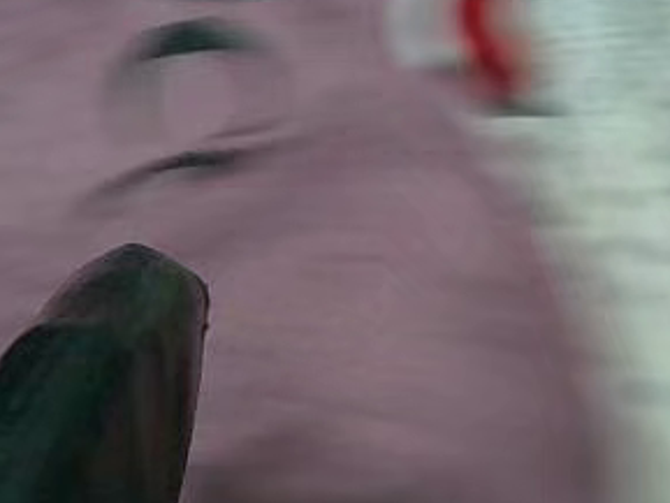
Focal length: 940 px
**Any idea how far the point at (499, 253) is from the point at (661, 314) (m)? Leave out the unit.**
0.041

**Guess how far the point at (54, 119) is from the lens. Answer in m. Leave out the unit.**
0.232

**Work out how far the point at (499, 253) is from the camera's viewpoint. Answer in m. Leave out the unit.**
0.232

